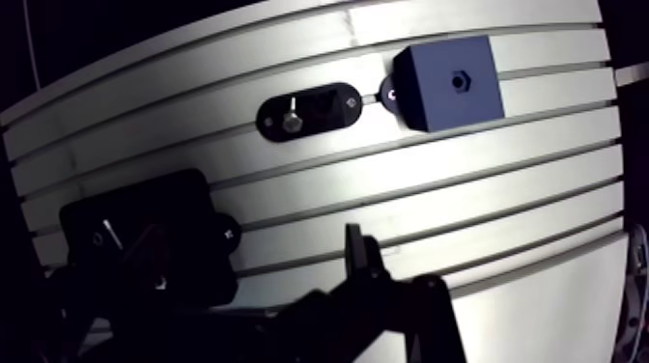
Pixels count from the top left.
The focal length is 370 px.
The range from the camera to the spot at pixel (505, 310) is 39.4 cm.
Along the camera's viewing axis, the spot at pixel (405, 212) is 38.0 cm out.
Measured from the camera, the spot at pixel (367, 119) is 36.1 cm away.
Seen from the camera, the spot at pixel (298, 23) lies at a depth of 34.1 cm.
